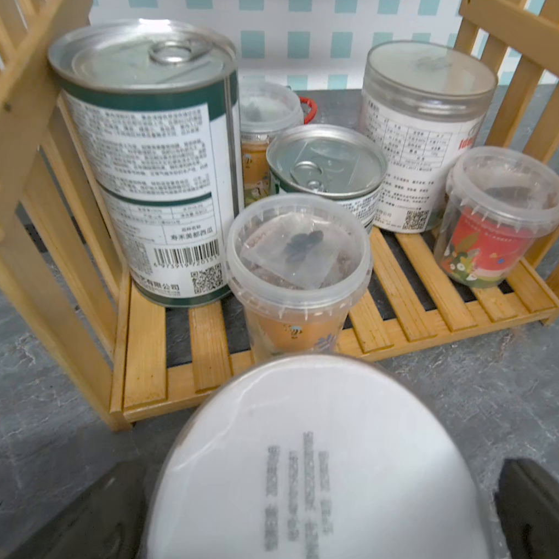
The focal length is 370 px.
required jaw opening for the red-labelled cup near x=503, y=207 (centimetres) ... 5.6
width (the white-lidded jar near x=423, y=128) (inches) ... 2.7
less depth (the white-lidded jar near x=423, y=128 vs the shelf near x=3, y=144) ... shelf
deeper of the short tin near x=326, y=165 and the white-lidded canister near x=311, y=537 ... short tin
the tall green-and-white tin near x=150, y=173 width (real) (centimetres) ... 6.6
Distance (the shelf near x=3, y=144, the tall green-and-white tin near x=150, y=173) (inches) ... 2.1
